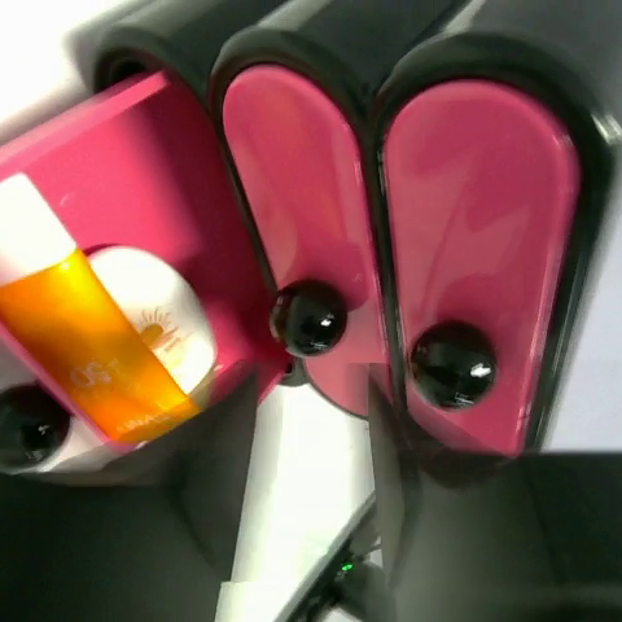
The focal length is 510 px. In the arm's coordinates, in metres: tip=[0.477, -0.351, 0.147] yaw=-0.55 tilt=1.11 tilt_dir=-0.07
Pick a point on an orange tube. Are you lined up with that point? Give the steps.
Orange tube: at (82, 337)
Going straight down, the gripper lands at: (134, 316)
Error right in the picture ≈ -0.020 m
Error up in the picture ≈ 0.000 m
Picture right, in the arm's axes = (cos(yaw), sin(yaw)) = (cos(-0.55), sin(-0.55)) = (0.853, -0.523)
Picture up, in the arm's axes = (-sin(yaw), cos(yaw)) = (0.523, 0.853)
Move = error right × picture right + error up × picture up = -0.020 × (0.853, -0.523) + 0.000 × (0.523, 0.853) = (-0.017, 0.010) m
Goal = tip + move = (0.477, -0.351) + (-0.017, 0.010) = (0.460, -0.341) m
Distance to move = √((-0.017)² + 0.010²) = 0.01972 m
Lined up (within 0.02 m)? 0.01972 < 0.02, so yes
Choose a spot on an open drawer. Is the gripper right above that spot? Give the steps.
Open drawer: at (147, 144)
Going straight down, the gripper lands at: (134, 316)
Error right in the picture ≈ 0.036 m
Error up in the picture ≈ 0.054 m
Picture right, in the arm's axes = (cos(yaw), sin(yaw)) = (cos(-0.55), sin(-0.55)) = (0.853, -0.523)
Picture up, in the arm's axes = (-sin(yaw), cos(yaw)) = (0.523, 0.853)
Move = error right × picture right + error up × picture up = 0.036 × (0.853, -0.523) + 0.054 × (0.523, 0.853) = (0.059, 0.027) m
Goal = tip + move = (0.477, -0.351) + (0.059, 0.027) = (0.536, -0.324) m
Distance to move = √(0.059² + 0.027²) = 0.065 m
Lined up (within 0.02 m)? 0.065 ≥ 0.02, so no
